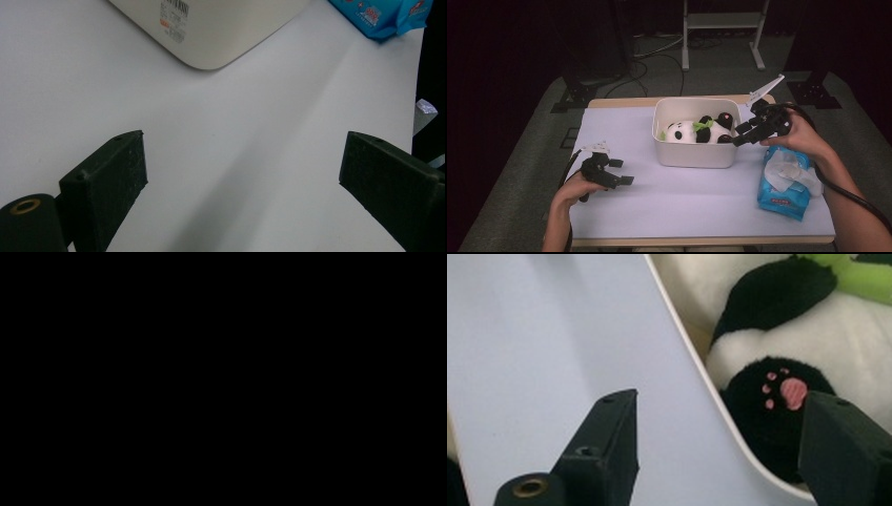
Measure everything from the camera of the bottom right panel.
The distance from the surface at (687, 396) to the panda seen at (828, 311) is 13.4 centimeters.
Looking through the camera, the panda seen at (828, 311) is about 19.5 centimeters away.
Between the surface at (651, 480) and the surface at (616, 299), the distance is 16.2 centimeters.
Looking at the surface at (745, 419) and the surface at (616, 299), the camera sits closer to the surface at (745, 419).
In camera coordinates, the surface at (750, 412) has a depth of 15.8 centimeters.
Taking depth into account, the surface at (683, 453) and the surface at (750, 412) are 13.5 centimeters apart.
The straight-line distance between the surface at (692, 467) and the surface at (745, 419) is 13.0 centimeters.
